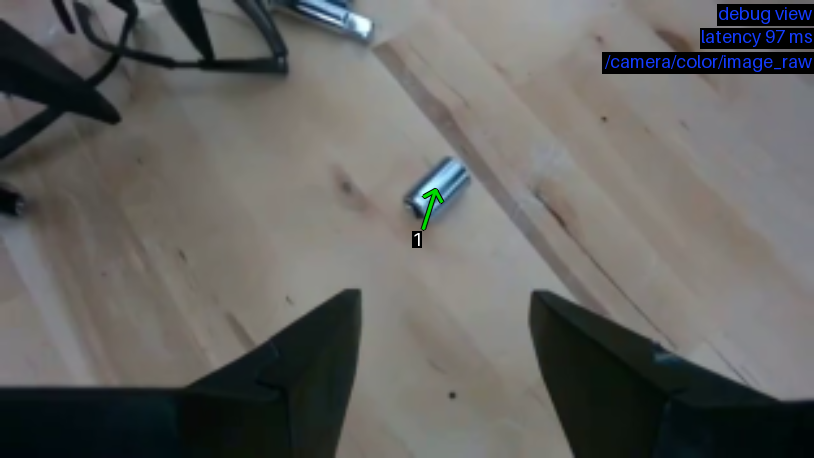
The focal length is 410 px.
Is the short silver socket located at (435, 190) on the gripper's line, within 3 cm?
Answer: Yes
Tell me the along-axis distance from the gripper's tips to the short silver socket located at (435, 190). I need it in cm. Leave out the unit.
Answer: 6.7
